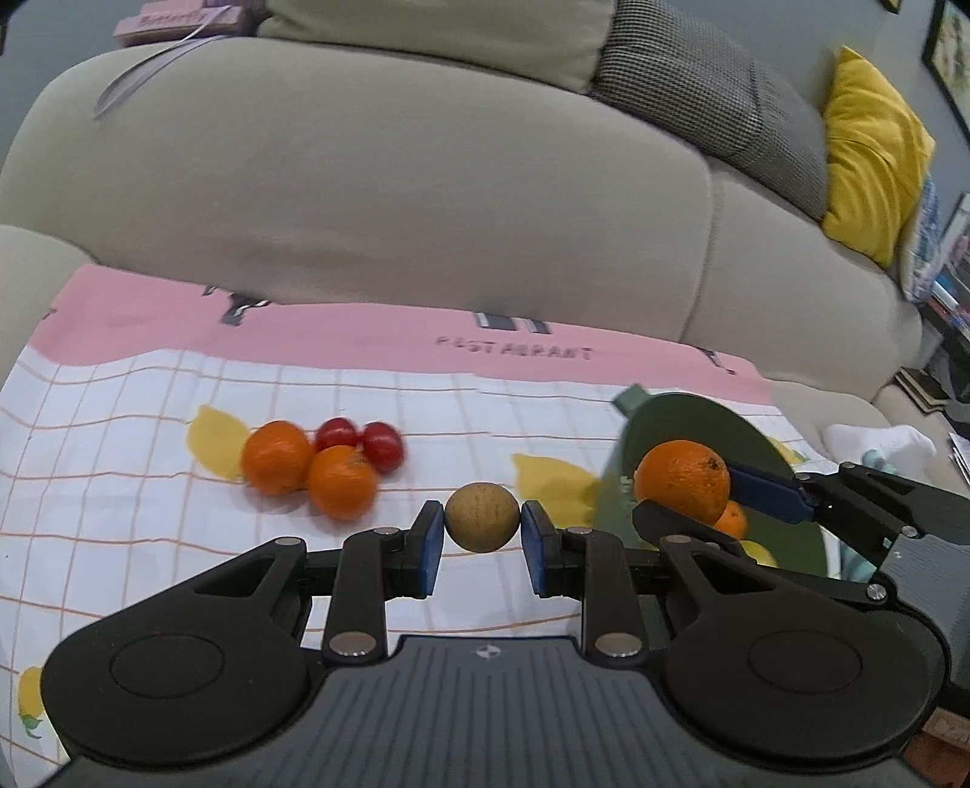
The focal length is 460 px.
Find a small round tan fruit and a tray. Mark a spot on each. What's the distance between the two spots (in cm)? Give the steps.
Small round tan fruit: pixel (482, 517), depth ≈ 14.4 cm
Tray: pixel (698, 419), depth ≈ 32.8 cm
Difference across the image ≈ 16.8 cm
Depth difference = 32.8 - 14.4 = 18.4 cm
Straight-line distance = √(difference across the image² + depth difference²) = √(16.8² + 18.4²) = 24.9 cm
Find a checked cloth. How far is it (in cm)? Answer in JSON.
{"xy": [152, 546], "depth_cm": 20.3}
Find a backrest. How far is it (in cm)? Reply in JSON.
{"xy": [394, 200], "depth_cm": 42.4}
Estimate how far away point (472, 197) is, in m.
0.444
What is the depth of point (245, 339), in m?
0.346
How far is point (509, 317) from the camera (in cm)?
51.2
